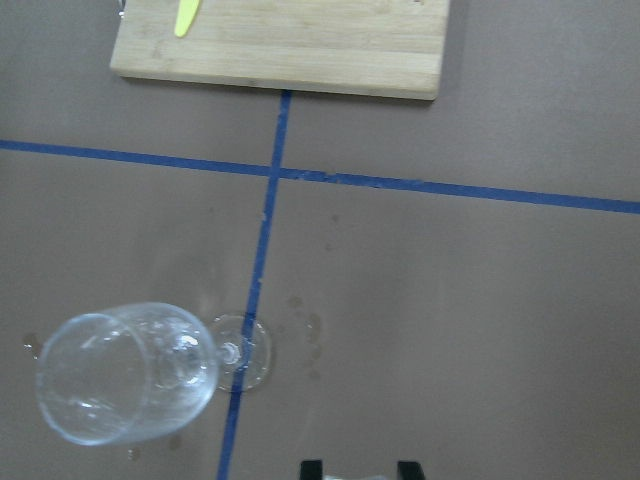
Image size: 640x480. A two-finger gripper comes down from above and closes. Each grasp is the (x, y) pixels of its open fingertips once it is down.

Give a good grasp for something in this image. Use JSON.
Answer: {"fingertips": [[122, 290], [141, 457]]}

